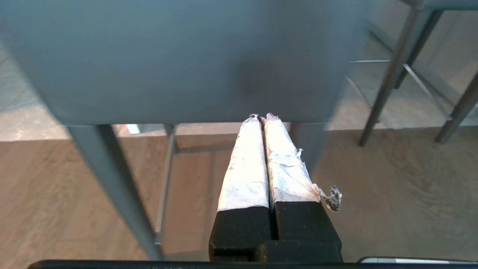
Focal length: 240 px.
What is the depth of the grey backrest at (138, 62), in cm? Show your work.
Physical size: about 33.9 cm
Opposite edges: (18, 62), (346, 62)
Apparent size = 346 - 18 = 328 px
Depth = focal length * physical size / apparent size = 240 * 33.9 / 328 = 24.8 cm
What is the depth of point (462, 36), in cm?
107.6
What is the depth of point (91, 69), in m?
0.25
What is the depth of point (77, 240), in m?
0.72
